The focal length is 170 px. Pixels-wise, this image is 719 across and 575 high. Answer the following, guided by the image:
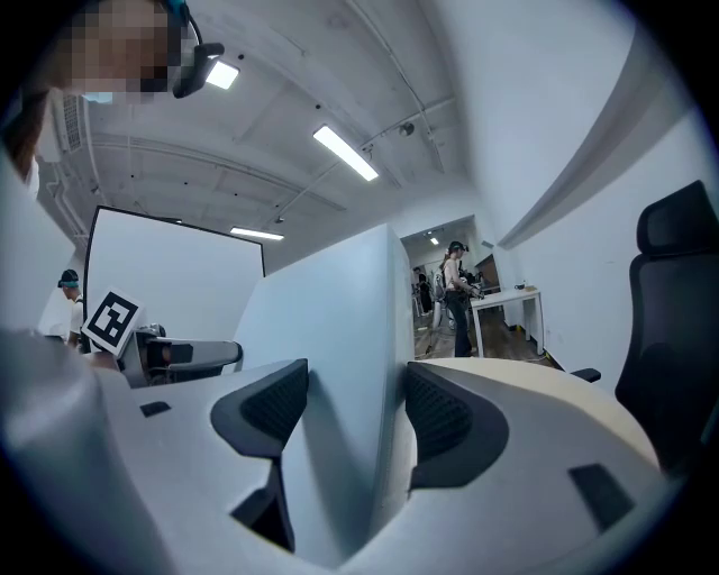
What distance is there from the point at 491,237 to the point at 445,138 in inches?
68.70

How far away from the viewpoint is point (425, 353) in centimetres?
248.0

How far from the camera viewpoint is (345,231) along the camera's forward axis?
13.753 ft

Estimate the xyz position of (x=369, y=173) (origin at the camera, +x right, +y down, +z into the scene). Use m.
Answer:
(0.224, -1.611, 2.231)

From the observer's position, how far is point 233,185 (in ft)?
8.728

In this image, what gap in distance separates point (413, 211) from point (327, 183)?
182.4 cm

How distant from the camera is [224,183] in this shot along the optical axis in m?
2.499

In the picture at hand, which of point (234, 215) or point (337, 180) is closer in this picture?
point (337, 180)

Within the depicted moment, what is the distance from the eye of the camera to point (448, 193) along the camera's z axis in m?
2.751

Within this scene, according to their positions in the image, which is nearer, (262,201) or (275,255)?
(262,201)

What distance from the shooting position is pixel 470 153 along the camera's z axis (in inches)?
71.22

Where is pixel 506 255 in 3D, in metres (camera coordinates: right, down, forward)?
(2.465, -0.457, 2.201)

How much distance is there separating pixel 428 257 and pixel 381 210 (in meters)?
2.519

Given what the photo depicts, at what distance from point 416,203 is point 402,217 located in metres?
0.387

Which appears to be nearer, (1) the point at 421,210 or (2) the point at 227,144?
(2) the point at 227,144

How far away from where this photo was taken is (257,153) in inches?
78.62

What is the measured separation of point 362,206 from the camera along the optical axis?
3.867 meters
